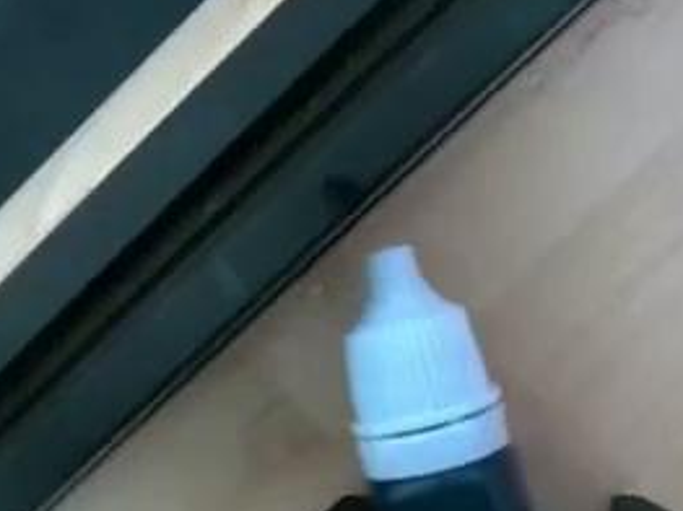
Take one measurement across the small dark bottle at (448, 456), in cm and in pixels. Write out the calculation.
True size ≈ 1.6 cm
Endpoints: (366, 476), (507, 442)
Apparent size = sqrt((507 - 366)^2 + (476 - 442)^2) = 145 px
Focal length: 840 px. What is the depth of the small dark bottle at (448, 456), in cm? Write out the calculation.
Distance from the camera = focal length * true size / apparent size = 840 * 1.6 / 145 = 9.3 cm
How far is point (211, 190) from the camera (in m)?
0.078
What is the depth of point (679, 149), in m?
0.091
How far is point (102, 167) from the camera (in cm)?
7.2
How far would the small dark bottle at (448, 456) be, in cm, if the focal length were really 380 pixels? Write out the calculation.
Distance from the camera = focal length * true size / apparent size = 380 * 1.6 / 145 = 4.2 cm
